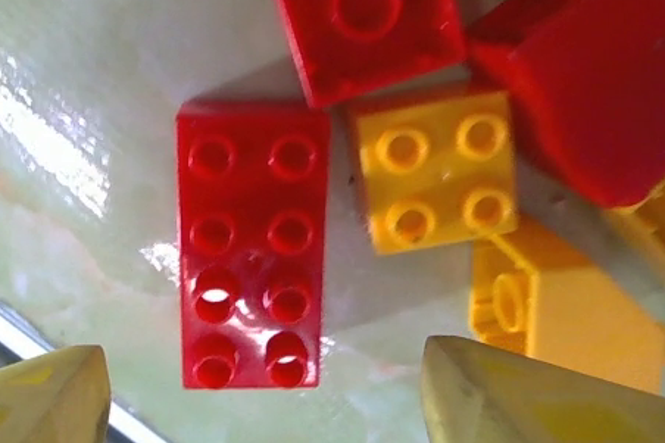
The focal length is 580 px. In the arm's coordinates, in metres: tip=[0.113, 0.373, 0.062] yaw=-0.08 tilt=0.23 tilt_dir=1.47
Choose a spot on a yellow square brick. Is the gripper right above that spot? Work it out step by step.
Yellow square brick: at (434, 161)
Where the gripper would land: (262, 282)
Offset right in the picture ≈ 0.036 m
Offset up in the picture ≈ 0.026 m
Picture right, in the arm's axes = (cos(yaw), sin(yaw)) = (cos(-0.08), sin(-0.08)) = (0.997, -0.080)
Picture up, in the arm's axes = (-sin(yaw), cos(yaw)) = (0.080, 0.997)
Move = offset right × picture right + offset up × picture up = 0.036 × (0.997, -0.080) + 0.026 × (0.080, 0.997) = (0.038, 0.023) m
Goal = tip + move = (0.113, 0.373) + (0.038, 0.023) = (0.151, 0.396) m
Length of the move = √(0.038² + 0.023²) = 0.044 m
Lined up (within 0.02 m)? 0.044 ≥ 0.02, so no
